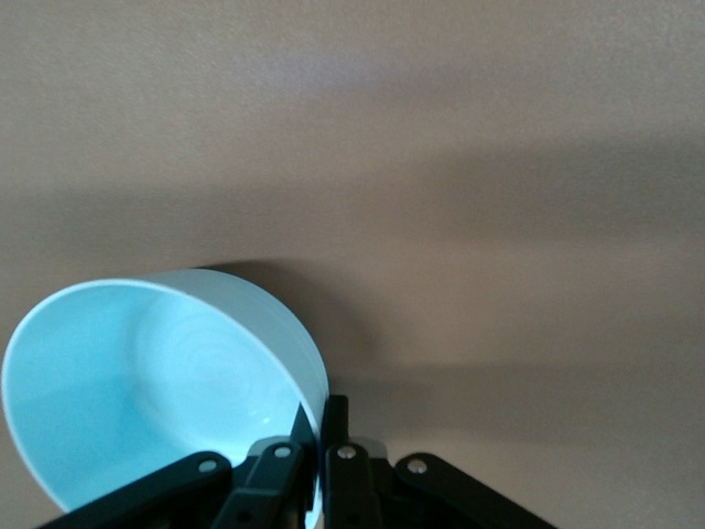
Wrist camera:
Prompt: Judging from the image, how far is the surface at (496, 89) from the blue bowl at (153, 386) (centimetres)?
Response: 17.9

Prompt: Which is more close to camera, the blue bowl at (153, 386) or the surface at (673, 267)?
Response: surface at (673, 267)

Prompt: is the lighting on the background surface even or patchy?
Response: patchy, with soft shadows

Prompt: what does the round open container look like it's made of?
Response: probably plastic

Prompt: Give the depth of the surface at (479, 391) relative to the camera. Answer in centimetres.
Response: 16.9

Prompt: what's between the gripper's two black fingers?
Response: the wall of the light blue cup

